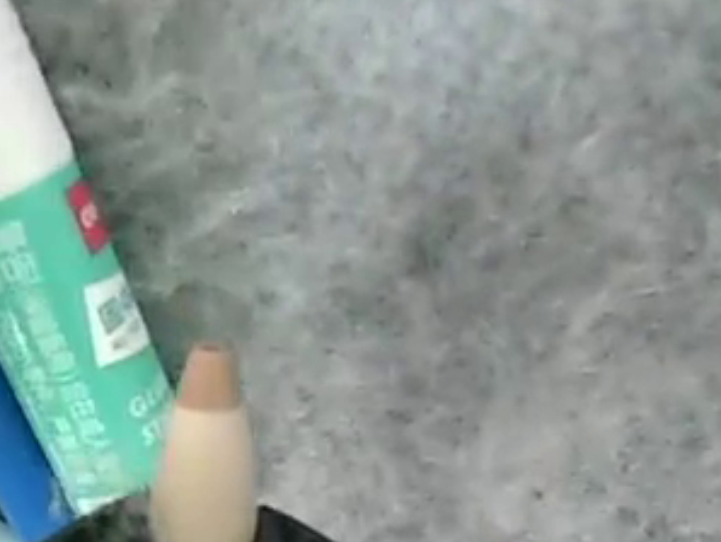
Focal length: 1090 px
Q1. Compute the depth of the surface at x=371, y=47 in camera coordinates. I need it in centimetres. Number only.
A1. 14.2

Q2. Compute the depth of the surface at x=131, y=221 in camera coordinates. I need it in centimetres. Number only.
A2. 14.8

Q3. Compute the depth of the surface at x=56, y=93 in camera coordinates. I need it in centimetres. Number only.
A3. 14.2

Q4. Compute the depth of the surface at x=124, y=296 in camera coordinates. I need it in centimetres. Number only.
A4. 14.4

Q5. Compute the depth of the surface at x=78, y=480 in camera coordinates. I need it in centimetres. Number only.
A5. 14.5

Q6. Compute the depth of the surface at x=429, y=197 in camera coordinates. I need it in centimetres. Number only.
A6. 15.0

